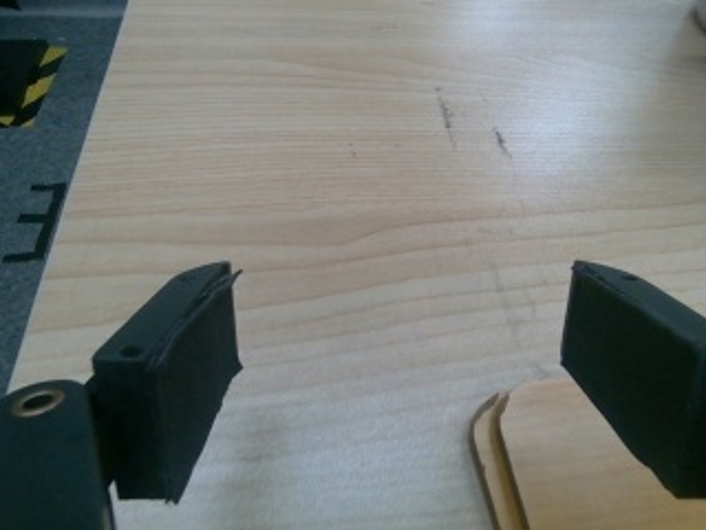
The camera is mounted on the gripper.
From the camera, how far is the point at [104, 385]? 0.063 meters from the camera.
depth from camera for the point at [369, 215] 0.174 meters.
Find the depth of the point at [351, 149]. Around 0.194 meters.
